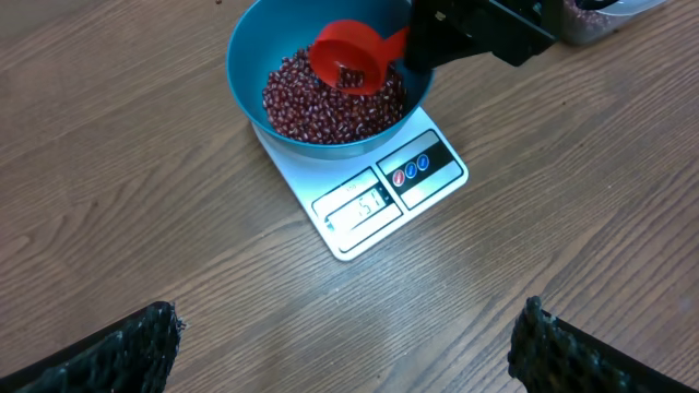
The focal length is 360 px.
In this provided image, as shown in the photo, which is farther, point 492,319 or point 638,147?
point 638,147

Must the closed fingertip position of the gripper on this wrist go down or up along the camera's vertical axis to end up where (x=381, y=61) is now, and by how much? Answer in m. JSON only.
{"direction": "up", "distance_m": 0.138}

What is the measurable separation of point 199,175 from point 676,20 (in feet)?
1.868

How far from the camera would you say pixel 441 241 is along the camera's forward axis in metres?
0.336

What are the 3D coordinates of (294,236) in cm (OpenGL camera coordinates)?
(-5.4, -3.7, -34.0)

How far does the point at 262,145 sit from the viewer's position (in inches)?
14.59

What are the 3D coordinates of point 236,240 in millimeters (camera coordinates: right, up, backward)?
(-110, -41, -339)

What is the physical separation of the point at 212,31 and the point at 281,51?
5.50 inches

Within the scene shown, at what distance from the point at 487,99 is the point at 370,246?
0.683 feet

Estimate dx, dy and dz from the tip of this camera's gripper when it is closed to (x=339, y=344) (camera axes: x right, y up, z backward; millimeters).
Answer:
(-9, -95, -214)

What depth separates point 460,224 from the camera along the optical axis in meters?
0.341

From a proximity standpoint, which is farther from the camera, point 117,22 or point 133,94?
point 117,22

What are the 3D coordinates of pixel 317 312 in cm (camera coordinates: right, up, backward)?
(-3.0, -10.3, -31.8)

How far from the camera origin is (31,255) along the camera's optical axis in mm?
338

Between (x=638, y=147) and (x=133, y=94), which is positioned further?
(x=133, y=94)

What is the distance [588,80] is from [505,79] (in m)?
0.092

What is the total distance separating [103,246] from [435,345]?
0.325m

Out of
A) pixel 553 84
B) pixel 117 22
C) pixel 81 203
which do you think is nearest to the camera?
pixel 81 203

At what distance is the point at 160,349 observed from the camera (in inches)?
3.43

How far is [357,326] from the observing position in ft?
1.029

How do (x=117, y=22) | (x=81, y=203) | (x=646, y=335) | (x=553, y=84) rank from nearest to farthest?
(x=646, y=335) < (x=81, y=203) < (x=553, y=84) < (x=117, y=22)

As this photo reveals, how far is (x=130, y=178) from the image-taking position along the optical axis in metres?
0.362

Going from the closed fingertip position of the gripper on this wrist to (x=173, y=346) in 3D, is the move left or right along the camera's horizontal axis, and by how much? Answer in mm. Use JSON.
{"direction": "left", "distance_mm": 47}

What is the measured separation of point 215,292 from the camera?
1.067ft

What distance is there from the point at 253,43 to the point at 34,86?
0.951 ft

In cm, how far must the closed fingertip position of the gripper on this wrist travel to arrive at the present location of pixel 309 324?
23.6

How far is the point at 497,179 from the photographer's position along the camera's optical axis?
35.5 centimetres
